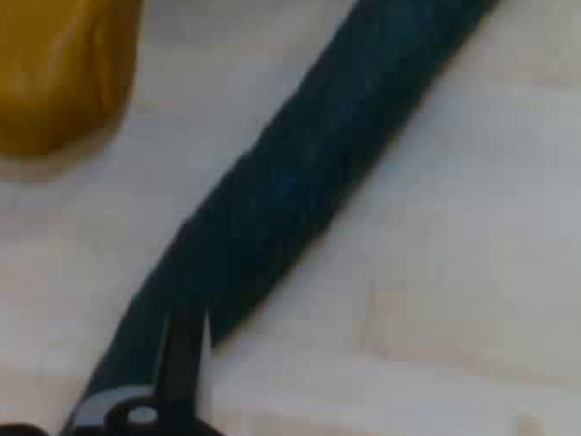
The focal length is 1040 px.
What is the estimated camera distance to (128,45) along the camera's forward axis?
0.37 metres

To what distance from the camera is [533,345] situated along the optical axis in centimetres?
33.7

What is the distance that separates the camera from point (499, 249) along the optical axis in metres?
0.34

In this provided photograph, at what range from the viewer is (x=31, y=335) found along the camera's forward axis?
36.2 centimetres

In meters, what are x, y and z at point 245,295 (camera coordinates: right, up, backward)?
(-0.014, -0.025, -0.333)

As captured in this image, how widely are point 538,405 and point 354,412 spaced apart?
5.7 centimetres

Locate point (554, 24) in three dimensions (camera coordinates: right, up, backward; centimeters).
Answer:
(9.0, 6.6, -36.0)

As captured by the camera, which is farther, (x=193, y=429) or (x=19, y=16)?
(x=19, y=16)

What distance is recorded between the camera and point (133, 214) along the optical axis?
14.40 inches

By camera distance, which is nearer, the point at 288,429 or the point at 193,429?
the point at 193,429

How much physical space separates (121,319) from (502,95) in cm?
14.8

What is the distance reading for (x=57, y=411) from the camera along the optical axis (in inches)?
13.94

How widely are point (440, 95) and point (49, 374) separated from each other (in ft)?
0.54

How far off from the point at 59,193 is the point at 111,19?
0.07m

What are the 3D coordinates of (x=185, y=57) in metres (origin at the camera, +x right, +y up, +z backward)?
(-0.038, 0.059, -0.377)

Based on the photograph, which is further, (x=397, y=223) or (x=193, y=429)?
(x=397, y=223)

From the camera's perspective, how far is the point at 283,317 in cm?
35.0

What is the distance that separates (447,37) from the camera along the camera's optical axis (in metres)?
0.34

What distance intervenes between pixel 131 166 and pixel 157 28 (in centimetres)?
5.4

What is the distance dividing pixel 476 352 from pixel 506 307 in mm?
17

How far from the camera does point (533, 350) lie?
33.6 centimetres
